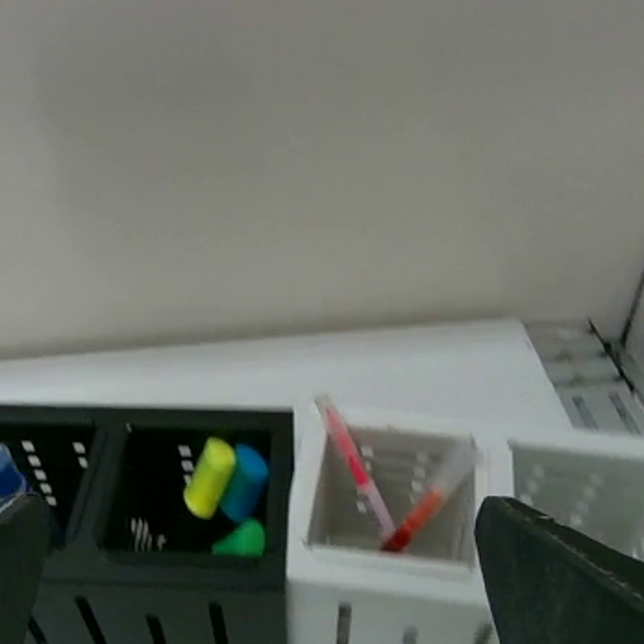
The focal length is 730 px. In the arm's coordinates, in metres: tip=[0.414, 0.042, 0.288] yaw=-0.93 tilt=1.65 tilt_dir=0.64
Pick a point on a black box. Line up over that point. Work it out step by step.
Black box: at (141, 611)
Where the gripper would land: below the picture
Gap right in the picture: about -0.060 m
Gap up in the picture: about 0.081 m
Picture right, in the arm's axes = (cos(yaw), sin(yaw)) = (cos(-0.93), sin(-0.93)) = (0.598, -0.802)
Picture up, in the arm's axes = (-sin(yaw), cos(yaw)) = (0.802, 0.598)
Move = gap right * picture right + gap up * picture up = -0.060 * (0.598, -0.802) + 0.081 * (0.802, 0.598) = (0.029, 0.097) m
New position = tip + move = (0.414, 0.042) + (0.029, 0.097) = (0.443, 0.139) m
Distance to move = sqrt(0.029^2 + 0.097^2) = 0.101 m
Lined up before the move (within 0.02 m)? 0.101 >= 0.02, so no
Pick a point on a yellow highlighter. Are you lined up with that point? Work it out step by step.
Yellow highlighter: at (215, 467)
Where the gripper would land: below the picture
Gap right in the picture: about -0.027 m
Gap up in the picture: about 0.146 m
Picture right, in the arm's axes = (cos(yaw), sin(yaw)) = (cos(-0.93), sin(-0.93)) = (0.598, -0.802)
Picture up, in the arm's axes = (-sin(yaw), cos(yaw)) = (0.802, 0.598)
Move = gap right * picture right + gap up * picture up = -0.027 * (0.598, -0.802) + 0.146 * (0.802, 0.598) = (0.101, 0.109) m
New position = tip + move = (0.414, 0.042) + (0.101, 0.109) = (0.515, 0.151) m
Distance to move = sqrt(0.101^2 + 0.109^2) = 0.149 m
Lined up (within 0.02 m)? 0.149 >= 0.02, so no
